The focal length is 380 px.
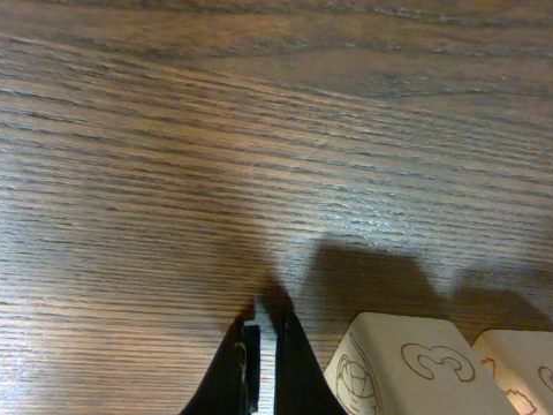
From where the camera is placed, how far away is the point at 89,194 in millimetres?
70

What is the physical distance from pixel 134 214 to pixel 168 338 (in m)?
0.04

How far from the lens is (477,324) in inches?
4.29

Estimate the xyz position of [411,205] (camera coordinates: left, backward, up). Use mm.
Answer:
(-30, -84, 0)

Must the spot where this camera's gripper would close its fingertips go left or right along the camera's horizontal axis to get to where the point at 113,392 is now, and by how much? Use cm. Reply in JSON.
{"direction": "left", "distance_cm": 3.8}

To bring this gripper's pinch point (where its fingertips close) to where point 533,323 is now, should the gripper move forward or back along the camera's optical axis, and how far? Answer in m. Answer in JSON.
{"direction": "forward", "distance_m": 0.018}

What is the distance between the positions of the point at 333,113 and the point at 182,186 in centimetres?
3.2

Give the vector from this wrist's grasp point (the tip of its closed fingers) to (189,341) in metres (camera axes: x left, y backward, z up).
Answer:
(0.016, 0.000, -0.001)

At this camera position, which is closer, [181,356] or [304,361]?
[304,361]

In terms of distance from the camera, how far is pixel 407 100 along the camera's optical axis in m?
0.07

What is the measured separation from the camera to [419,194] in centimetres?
8.3

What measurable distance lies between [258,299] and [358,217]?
3.1 centimetres

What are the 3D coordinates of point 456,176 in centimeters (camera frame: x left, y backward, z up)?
(-3.8, -8.2, 0.7)

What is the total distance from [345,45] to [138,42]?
0.113 feet

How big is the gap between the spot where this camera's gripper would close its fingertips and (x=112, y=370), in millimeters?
38

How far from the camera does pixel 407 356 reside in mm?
78

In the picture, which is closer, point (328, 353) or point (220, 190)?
point (220, 190)

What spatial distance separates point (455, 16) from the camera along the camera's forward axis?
65 mm

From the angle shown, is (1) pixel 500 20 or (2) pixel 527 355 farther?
(2) pixel 527 355

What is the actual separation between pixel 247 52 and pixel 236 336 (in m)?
0.06

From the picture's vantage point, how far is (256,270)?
8.6 cm

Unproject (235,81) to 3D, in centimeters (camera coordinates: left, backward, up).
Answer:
(0.7, -6.5, 2.2)

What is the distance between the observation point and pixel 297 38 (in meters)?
0.06

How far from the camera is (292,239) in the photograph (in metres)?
0.08

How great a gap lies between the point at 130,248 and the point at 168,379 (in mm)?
45
